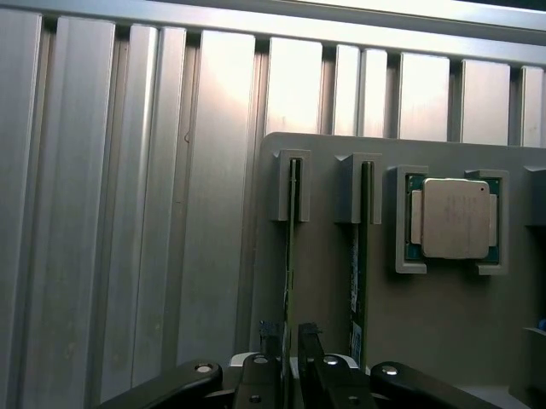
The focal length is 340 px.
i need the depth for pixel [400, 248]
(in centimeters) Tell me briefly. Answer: Around 17.8 cm.
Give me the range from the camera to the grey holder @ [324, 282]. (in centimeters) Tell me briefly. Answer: The depth is 18.5 cm.
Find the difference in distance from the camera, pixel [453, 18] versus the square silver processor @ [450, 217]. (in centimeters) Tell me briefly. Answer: Estimated 2.8 cm.
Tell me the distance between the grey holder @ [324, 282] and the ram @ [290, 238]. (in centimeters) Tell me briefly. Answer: I'd say 4.0 cm.
